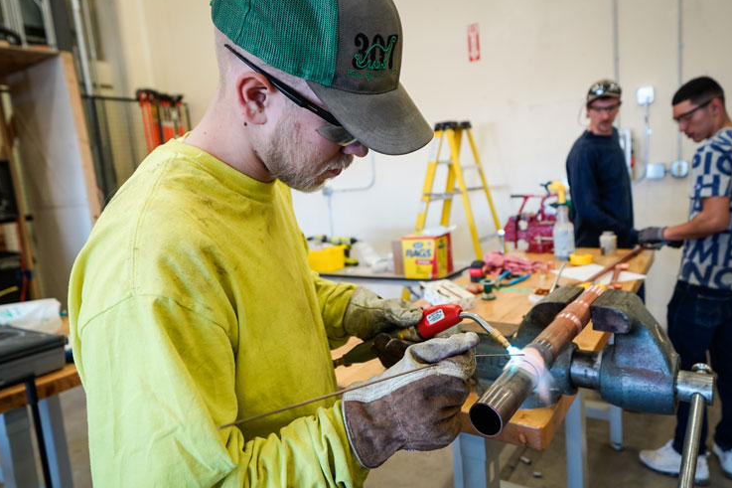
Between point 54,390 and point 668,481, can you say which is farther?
point 668,481

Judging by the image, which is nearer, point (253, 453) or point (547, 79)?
point (253, 453)

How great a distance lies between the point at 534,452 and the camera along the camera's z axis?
2.28 metres

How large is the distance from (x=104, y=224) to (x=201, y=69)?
5.15 metres

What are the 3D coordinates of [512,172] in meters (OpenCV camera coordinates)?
(1.20, -0.59, 3.93)

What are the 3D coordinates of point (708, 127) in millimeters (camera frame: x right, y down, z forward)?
(1485, -503, 2051)

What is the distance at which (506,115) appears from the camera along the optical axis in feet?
12.7

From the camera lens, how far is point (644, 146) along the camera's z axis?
11.0 ft

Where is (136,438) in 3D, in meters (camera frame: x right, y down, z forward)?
(-0.26, 0.22, 0.56)

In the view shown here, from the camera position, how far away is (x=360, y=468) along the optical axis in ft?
2.23

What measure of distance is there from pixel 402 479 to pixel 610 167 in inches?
77.3

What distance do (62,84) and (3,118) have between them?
0.68 m

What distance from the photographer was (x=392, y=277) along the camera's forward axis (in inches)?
116

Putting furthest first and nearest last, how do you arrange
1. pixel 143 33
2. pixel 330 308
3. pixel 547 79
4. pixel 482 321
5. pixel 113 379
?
pixel 143 33, pixel 547 79, pixel 330 308, pixel 482 321, pixel 113 379

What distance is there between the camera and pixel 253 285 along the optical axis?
0.76 meters

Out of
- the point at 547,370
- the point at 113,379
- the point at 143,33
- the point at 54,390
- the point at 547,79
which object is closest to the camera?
the point at 113,379

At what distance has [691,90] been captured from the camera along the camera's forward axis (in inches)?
80.1

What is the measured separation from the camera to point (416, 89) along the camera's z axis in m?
4.22

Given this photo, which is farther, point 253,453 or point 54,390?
point 54,390

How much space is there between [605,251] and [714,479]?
3.51ft

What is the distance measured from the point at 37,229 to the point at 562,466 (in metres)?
3.94

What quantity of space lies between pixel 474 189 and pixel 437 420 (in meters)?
3.42

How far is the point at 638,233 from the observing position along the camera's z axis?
247 centimetres
